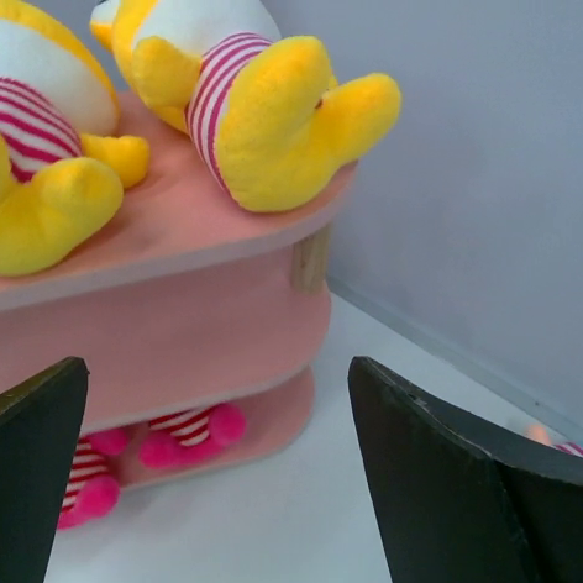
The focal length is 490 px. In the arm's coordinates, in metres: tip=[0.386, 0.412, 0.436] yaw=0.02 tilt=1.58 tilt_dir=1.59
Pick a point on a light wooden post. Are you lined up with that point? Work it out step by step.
Light wooden post: pixel (310, 252)
Going straight down, the gripper lands: below the image
Gap right in the image ≈ 0.066 m
Gap up in the image ≈ 0.207 m
Image right, in the arm's axes = (cos(yaw), sin(yaw)) = (cos(0.02), sin(0.02)) = (1.000, 0.020)
Image up, in the arm's axes = (-sin(yaw), cos(yaw)) = (-0.020, 1.000)
Move = gap right · image right + gap up · image up = 0.066 · (1.000, 0.020) + 0.207 · (-0.020, 1.000) = (0.062, 0.208) m
Target = tip + move = (0.386, 0.412) + (0.062, 0.208) = (0.448, 0.620) m
Length of the move = √(0.062² + 0.208²) = 0.217 m
Lined up (within 0.02 m)? 0.217 ≥ 0.02, so no
